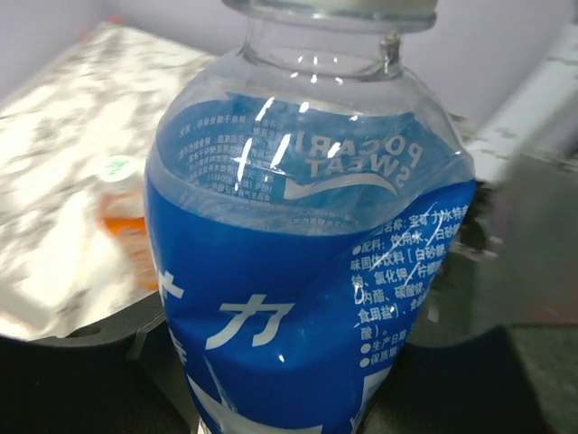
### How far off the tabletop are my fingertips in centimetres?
34.3 centimeters

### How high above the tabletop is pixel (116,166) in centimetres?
22.3 centimeters

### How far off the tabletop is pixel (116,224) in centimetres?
16.4 centimeters

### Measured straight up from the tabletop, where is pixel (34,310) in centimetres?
8.5 centimeters

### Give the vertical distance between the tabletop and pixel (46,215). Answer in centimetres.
0.0 centimeters

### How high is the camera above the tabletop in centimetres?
47.8 centimeters

